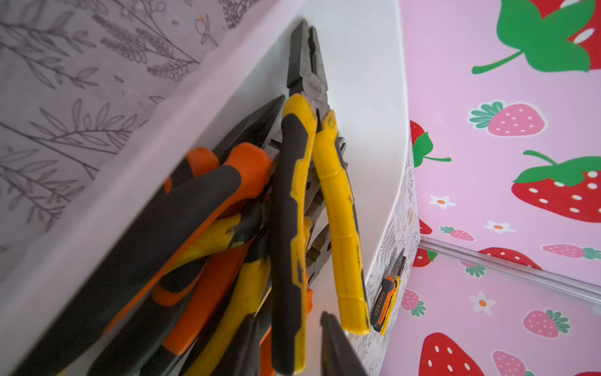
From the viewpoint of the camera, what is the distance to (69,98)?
8.0 centimetres

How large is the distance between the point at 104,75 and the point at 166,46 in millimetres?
28

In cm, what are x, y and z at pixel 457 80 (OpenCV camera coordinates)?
(23.7, -15.2, 35.1)

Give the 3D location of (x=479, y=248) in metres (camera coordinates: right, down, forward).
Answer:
(0.558, 0.178, 0.711)

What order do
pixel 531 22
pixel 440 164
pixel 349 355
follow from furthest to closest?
pixel 440 164
pixel 531 22
pixel 349 355

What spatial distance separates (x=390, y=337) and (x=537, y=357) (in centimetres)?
34.8

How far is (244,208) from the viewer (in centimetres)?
10.4

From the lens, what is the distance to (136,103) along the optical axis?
95mm

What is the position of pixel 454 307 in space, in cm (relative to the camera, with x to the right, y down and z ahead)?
(47.5, 34.5, 70.1)

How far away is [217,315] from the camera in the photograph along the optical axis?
0.105m

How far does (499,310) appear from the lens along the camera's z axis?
0.655m

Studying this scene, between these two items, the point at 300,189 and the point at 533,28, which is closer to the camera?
the point at 300,189

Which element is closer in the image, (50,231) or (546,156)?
(50,231)

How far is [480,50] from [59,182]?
16.97 inches

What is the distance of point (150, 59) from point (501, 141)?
1.672ft

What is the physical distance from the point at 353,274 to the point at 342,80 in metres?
0.128

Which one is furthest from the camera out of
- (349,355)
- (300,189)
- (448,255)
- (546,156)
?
(448,255)

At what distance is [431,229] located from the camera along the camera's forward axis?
75.0 centimetres

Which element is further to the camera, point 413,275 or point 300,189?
point 413,275

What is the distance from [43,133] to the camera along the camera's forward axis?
0.250ft

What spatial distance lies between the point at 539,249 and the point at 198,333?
2.682ft

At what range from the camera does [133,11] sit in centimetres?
9.1

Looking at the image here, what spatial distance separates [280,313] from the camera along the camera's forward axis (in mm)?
79
